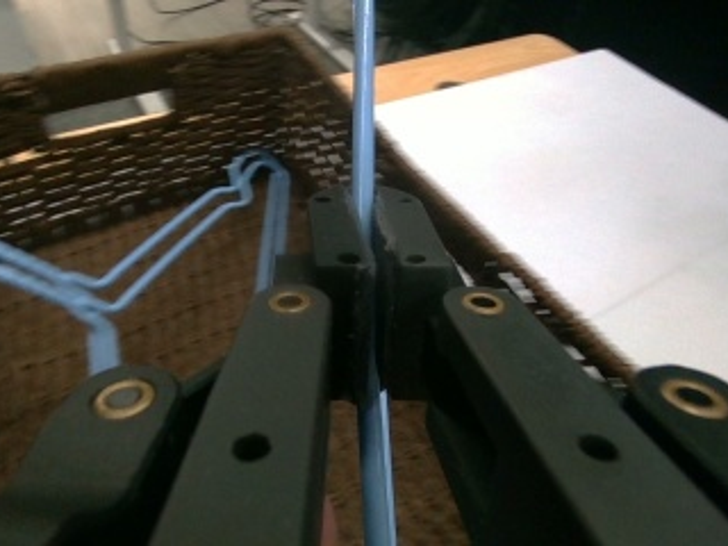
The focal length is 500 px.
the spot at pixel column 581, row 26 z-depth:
128.2 cm
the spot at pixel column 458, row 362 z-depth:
7.5 cm
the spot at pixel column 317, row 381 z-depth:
6.3 cm
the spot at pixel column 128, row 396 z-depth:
6.2 cm
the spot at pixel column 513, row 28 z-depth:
150.5 cm
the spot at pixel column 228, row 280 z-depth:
33.8 cm
